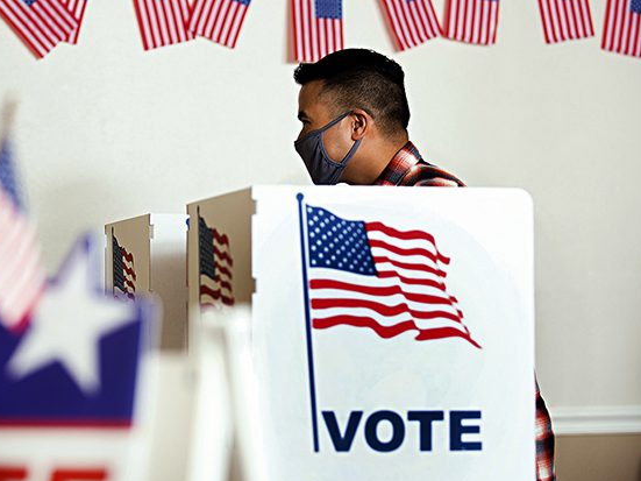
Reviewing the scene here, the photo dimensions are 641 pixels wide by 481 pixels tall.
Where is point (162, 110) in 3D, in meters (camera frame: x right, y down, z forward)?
(-0.45, -0.37, 6.10)

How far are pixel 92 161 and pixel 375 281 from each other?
296cm

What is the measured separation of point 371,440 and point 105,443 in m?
1.30

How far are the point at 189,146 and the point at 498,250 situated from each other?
298 cm

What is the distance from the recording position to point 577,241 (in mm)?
6622

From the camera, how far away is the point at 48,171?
5.92 meters

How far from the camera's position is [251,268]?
3.02 meters

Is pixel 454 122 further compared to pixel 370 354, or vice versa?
pixel 454 122

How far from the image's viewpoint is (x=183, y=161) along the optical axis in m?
6.12

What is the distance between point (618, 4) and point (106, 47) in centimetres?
168

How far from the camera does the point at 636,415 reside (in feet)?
21.7

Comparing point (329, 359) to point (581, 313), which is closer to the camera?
point (329, 359)

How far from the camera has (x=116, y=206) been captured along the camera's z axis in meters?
5.99

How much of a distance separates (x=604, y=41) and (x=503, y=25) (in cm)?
36

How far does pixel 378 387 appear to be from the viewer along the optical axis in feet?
10.1

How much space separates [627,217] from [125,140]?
168 cm

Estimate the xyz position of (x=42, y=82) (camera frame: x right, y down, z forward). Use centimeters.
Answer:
(-78, -44, 593)

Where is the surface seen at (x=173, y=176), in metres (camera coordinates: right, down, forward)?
(-0.42, -0.18, 6.10)

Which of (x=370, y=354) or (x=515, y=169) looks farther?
(x=515, y=169)

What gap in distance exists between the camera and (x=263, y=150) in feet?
20.4

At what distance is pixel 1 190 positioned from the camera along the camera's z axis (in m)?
1.79
